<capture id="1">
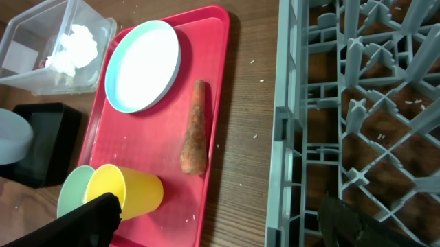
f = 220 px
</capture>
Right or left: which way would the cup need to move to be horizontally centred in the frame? right
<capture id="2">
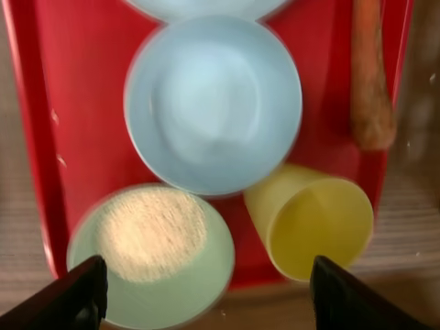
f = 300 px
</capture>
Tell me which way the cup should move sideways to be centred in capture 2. left
